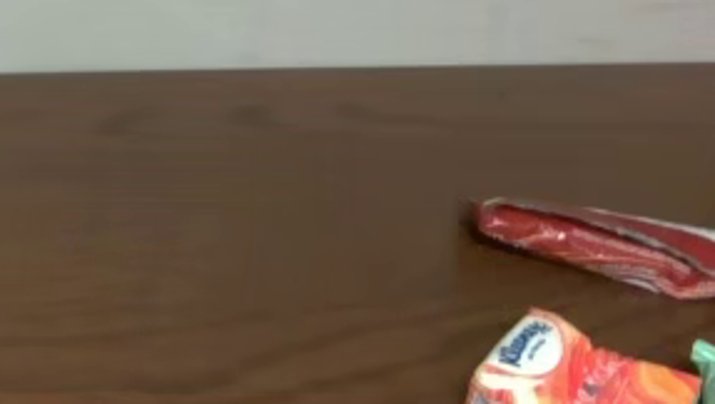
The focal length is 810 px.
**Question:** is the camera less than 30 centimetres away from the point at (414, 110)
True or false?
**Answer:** False

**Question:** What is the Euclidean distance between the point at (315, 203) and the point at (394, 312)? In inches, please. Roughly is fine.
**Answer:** It comes to 4 inches.

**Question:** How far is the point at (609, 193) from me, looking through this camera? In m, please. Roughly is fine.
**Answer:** That's 0.52 metres.

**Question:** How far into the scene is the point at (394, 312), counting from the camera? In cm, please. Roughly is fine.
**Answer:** Roughly 39 centimetres from the viewpoint.

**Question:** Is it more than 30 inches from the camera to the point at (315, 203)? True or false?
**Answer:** False

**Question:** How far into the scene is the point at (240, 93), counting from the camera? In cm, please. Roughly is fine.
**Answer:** Maybe 58 centimetres.

